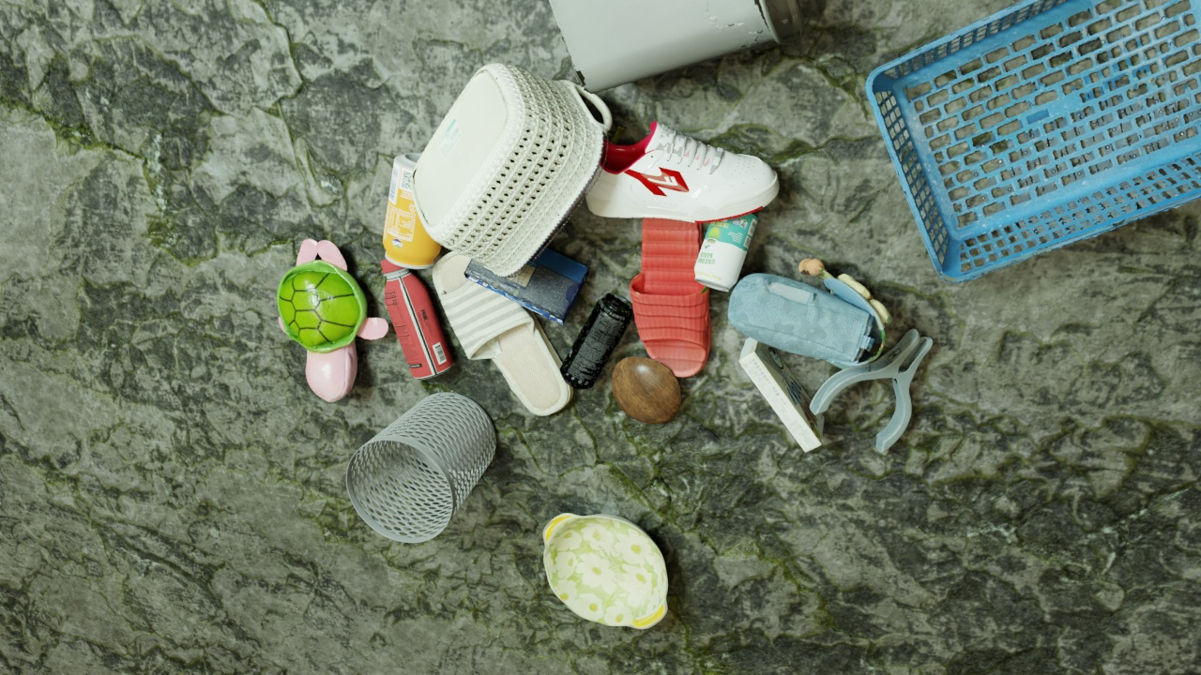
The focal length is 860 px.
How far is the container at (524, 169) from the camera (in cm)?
103.4
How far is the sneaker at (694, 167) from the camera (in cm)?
102.9
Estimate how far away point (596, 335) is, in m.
1.143
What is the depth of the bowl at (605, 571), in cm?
128.4
